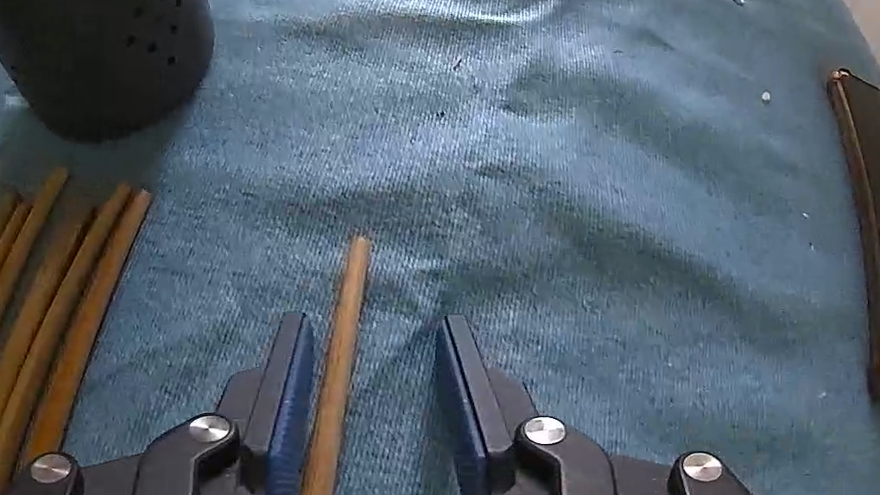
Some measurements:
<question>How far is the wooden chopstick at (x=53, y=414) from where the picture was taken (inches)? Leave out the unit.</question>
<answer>4.3</answer>
